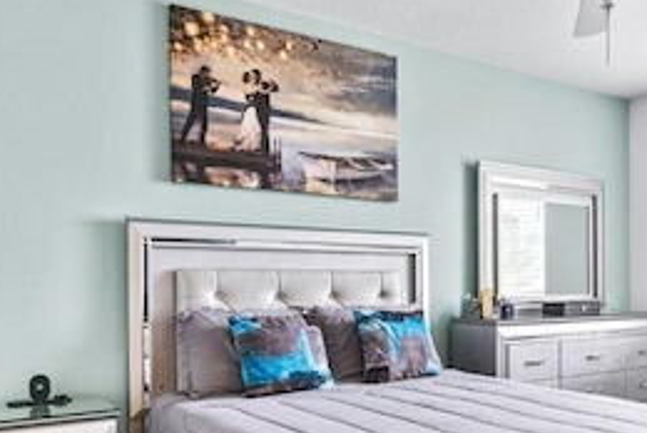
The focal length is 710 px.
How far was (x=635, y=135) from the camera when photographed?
5246 millimetres

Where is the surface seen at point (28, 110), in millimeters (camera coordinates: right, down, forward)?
(-1197, -429, 3434)

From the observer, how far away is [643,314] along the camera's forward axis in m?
4.67

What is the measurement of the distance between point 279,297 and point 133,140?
1.00 metres

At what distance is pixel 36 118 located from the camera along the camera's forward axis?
11.3ft

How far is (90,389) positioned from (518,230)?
9.03 ft

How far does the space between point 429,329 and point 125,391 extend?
1562mm

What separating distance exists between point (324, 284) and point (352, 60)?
128 cm

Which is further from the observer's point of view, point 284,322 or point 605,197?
point 605,197

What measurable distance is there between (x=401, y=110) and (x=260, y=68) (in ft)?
2.94

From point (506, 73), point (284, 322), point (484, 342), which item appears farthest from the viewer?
point (506, 73)

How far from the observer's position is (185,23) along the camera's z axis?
3.74 metres

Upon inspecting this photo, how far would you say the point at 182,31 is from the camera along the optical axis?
3.73 m

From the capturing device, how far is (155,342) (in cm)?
349

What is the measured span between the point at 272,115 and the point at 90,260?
3.74ft

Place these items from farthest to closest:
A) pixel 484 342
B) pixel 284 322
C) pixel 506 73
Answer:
pixel 506 73 → pixel 484 342 → pixel 284 322

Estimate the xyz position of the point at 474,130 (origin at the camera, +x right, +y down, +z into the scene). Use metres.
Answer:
(1.00, -0.56, 4.60)

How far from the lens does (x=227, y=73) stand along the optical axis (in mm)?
3823

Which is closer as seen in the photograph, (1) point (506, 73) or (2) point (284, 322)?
(2) point (284, 322)

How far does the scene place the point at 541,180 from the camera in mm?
4782

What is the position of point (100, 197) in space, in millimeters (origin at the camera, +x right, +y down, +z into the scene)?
(-958, -67, 3539)

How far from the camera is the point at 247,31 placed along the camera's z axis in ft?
12.7

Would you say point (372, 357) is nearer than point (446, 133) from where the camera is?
Yes
